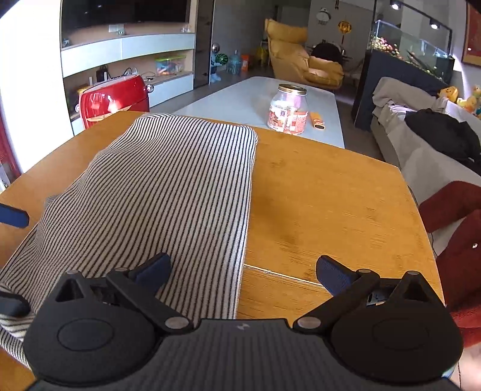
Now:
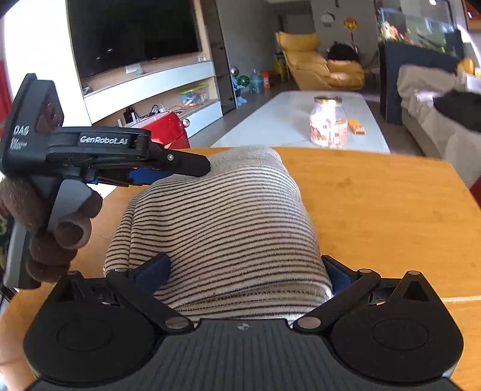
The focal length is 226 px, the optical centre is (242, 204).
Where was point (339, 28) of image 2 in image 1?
[332, 28]
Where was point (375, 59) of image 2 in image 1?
[359, 65]
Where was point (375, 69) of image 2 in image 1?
[357, 75]
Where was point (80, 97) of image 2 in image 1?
[57, 49]
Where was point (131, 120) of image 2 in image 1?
[102, 80]
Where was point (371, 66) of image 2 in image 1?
[353, 71]
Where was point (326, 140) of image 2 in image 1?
[281, 126]
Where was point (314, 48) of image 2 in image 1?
[299, 41]
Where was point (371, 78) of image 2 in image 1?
[350, 82]
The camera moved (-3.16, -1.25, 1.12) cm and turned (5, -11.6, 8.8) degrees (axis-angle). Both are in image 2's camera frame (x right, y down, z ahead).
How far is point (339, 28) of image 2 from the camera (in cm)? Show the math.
Match in image 1: (332, 28)
Lens distortion: too large to triangulate
Estimated depth ≈ 383.0 cm
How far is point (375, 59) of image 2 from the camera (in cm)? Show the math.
Match in image 1: (359, 65)
Lens distortion: too large to triangulate
Estimated depth ≈ 326.3 cm
